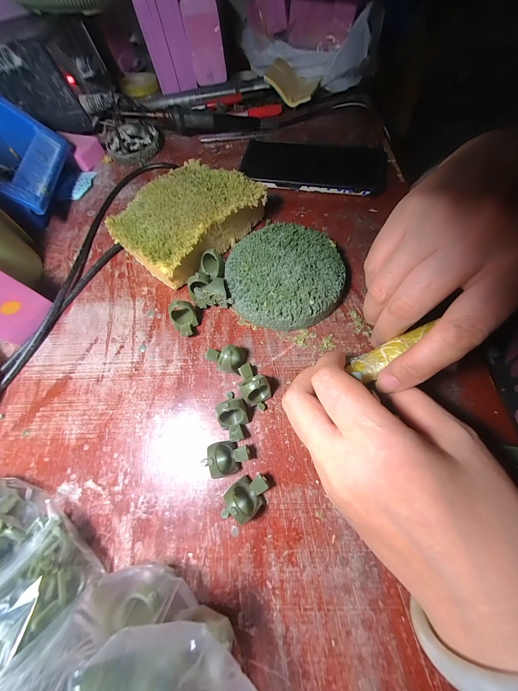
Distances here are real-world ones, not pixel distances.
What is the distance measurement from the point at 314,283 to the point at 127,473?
199 mm

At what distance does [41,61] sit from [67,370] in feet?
1.195

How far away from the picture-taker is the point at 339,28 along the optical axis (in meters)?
0.307

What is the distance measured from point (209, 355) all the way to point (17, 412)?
16.0 centimetres

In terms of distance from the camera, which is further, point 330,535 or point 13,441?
point 13,441

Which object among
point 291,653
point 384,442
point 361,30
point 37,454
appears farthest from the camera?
point 361,30

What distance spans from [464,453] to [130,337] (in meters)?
0.236

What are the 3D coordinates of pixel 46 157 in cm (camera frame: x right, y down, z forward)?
(-23.8, -21.1, 25.2)

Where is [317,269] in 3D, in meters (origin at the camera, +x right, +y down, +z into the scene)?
(0.050, -0.064, 0.191)

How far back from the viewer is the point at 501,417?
0.158m

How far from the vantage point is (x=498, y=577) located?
77mm

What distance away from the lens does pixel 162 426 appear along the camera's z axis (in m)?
0.170

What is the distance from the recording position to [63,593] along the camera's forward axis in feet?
0.383

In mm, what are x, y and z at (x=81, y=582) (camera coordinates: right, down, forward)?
(-98, 131, 125)

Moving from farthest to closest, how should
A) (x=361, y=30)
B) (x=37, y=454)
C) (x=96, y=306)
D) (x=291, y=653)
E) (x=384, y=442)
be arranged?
(x=361, y=30), (x=96, y=306), (x=37, y=454), (x=291, y=653), (x=384, y=442)

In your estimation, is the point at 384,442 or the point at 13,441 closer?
the point at 384,442

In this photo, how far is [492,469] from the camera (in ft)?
0.313

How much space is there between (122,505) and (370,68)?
2.000ft

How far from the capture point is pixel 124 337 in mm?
200

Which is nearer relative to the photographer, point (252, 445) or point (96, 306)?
point (252, 445)

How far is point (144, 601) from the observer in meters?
0.110

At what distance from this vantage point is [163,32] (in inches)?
11.65

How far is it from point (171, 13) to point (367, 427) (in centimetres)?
51.8
